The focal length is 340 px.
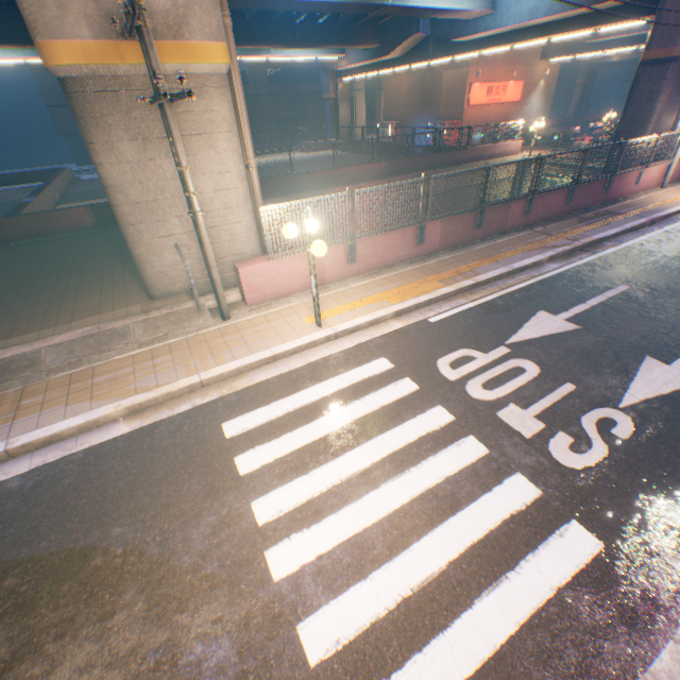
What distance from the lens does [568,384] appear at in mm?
5750

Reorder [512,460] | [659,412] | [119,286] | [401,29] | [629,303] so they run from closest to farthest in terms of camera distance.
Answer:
[512,460]
[659,412]
[629,303]
[119,286]
[401,29]

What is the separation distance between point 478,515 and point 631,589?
1454 mm

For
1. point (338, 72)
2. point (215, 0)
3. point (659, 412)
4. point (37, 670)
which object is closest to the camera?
point (37, 670)

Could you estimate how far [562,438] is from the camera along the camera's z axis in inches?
191

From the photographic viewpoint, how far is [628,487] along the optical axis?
13.8ft

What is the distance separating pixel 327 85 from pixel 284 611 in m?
44.6

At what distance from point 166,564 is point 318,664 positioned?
1940mm

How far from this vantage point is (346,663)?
9.93 feet

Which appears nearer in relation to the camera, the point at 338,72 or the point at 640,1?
the point at 640,1

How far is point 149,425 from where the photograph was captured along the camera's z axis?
5547 millimetres

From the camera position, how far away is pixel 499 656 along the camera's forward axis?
3006mm

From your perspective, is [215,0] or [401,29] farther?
[401,29]

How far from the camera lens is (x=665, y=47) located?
565 inches

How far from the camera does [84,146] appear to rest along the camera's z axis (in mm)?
40344

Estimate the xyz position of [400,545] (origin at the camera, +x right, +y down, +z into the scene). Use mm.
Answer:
(672, 2303, 3809)

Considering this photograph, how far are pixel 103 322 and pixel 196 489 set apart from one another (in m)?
5.28

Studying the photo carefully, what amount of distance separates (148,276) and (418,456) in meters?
7.41

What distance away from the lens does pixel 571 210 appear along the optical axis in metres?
12.9

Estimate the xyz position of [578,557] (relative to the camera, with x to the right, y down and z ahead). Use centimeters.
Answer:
(253, 230, 361)

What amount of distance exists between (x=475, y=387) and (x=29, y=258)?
15.0 meters

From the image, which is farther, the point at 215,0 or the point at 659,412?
the point at 215,0

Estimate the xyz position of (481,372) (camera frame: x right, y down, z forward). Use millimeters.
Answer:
(2557, 584, 6129)
